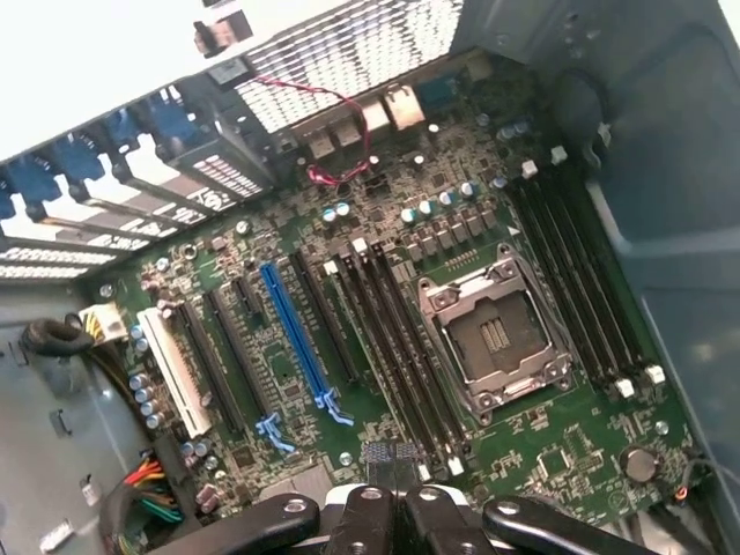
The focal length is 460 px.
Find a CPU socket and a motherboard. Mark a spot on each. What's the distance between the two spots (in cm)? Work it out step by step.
CPU socket: at (494, 326), depth ≈ 29.5 cm
Motherboard: at (433, 312), depth ≈ 29.5 cm
Gap across the image ≈ 4.1 cm
Depth gap = 29.5 − 29.5 = 0.0 cm
Distance = √(gap across the image² + depth gap²) = √(4.1² + 0.0²) = 4.1 cm
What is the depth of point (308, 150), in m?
0.292
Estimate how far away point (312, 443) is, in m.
0.299
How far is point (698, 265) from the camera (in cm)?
22.4
